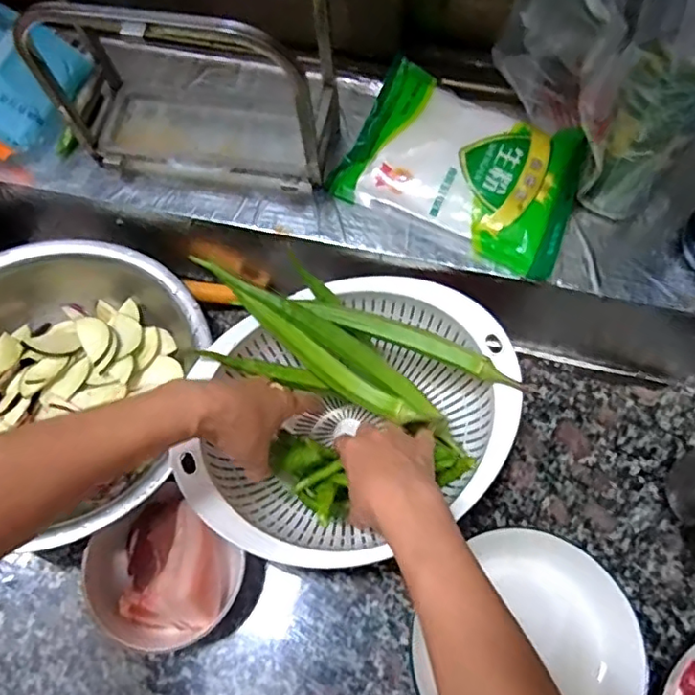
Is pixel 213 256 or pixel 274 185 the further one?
pixel 213 256

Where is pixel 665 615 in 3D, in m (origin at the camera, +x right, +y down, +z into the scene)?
(0.267, 0.224, 0.510)

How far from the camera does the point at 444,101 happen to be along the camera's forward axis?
0.529 m

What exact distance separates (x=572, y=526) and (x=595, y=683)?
0.409 ft

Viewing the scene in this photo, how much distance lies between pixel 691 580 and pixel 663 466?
0.321ft

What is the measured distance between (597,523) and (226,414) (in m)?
0.356

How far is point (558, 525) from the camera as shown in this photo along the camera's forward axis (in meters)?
0.541

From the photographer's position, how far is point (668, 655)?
0.493 metres

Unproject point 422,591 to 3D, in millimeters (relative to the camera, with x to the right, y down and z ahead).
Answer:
(44, 143, 356)

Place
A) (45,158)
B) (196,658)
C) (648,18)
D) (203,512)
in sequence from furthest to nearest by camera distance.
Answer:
(45,158) → (196,658) → (203,512) → (648,18)

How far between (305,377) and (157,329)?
0.550 feet

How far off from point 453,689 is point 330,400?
294 millimetres

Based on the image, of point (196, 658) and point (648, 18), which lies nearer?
point (648, 18)

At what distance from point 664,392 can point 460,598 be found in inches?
14.15

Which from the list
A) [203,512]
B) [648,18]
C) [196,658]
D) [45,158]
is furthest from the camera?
[45,158]

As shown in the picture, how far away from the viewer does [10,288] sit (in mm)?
585

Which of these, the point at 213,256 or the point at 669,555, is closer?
the point at 669,555

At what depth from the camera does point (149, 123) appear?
0.548 meters

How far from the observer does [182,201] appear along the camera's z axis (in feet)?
1.785

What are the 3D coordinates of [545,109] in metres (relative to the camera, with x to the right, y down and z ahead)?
(0.178, -0.214, 0.535)

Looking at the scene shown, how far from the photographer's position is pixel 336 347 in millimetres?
510

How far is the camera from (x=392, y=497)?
0.402 metres

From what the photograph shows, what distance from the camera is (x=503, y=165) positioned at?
0.511 m
